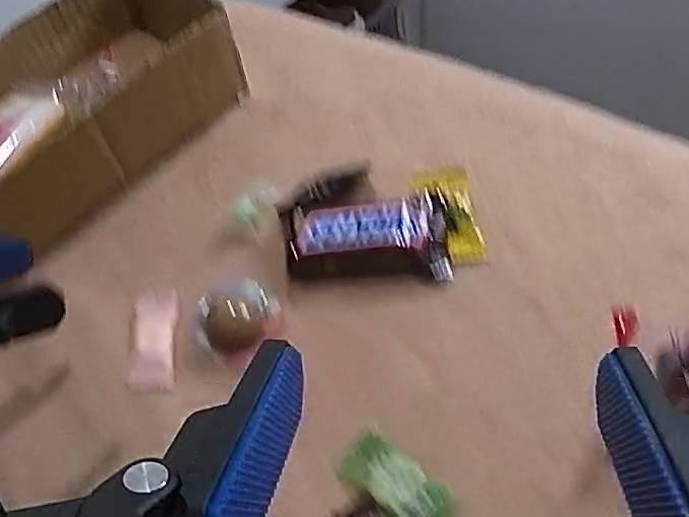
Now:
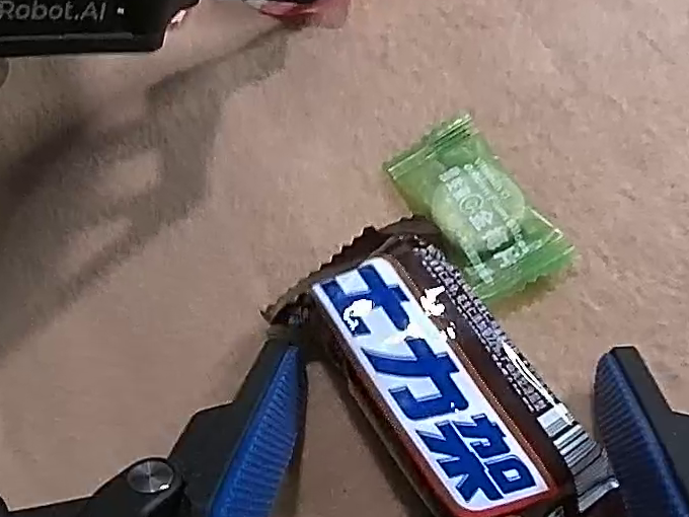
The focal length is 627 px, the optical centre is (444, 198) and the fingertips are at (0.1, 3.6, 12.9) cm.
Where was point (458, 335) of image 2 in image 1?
out of view
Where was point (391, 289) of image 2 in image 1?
out of view
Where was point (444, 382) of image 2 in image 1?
out of view
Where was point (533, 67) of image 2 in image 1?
[412, 377]
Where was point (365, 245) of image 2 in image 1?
out of view
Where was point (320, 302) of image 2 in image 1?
out of view
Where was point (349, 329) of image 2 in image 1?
out of view
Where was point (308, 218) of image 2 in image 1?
[301, 511]
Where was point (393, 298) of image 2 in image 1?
out of view
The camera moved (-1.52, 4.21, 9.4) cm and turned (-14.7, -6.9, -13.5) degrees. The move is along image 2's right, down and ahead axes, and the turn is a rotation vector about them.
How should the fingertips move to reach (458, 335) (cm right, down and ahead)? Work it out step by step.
Same point in image 1: out of view, so can't triangulate
Depth ≈ 11.1 cm
Right of the camera = (x − centre x) × depth / focal length = (458 − 444) × 11.1 / 627 = 0.2 cm
Down from the camera = (y − centre y) × depth / focal length = (335 − 198) × 11.1 / 627 = 2.4 cm
From the fingertips = (right, down, depth) − fingertips = (0.2, 2.4, 11.1) − (0.1, 3.6, 12.9) = (0.1, -1.2, -1.8) cm
Between the fingers? maybe
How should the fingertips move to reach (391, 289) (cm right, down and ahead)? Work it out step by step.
Same point in image 1: out of view, so can't triangulate
Depth ≈ 11.4 cm
Right of the camera = (x − centre x) × depth / focal length = (391 − 444) × 11.4 / 627 = -1.0 cm
Down from the camera = (y − centre y) × depth / focal length = (289 − 198) × 11.4 / 627 = 1.7 cm
From the fingertips = (right, down, depth) − fingertips = (-1.0, 1.7, 11.4) − (0.1, 3.6, 12.9) = (-1.1, -1.9, -1.5) cm
Between the fingers? no
